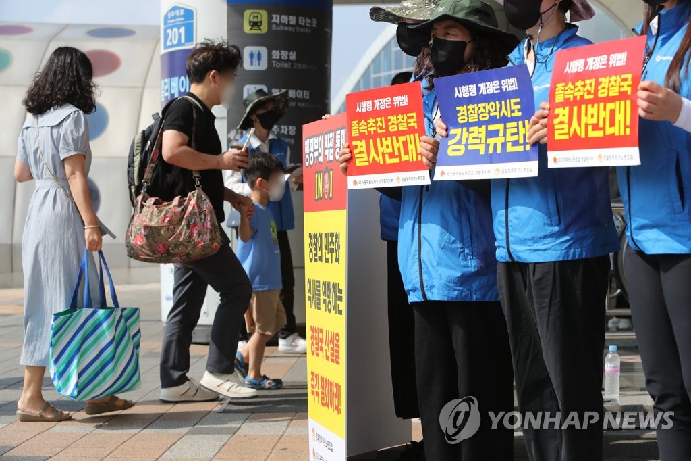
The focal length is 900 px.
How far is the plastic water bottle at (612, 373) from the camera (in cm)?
494.9
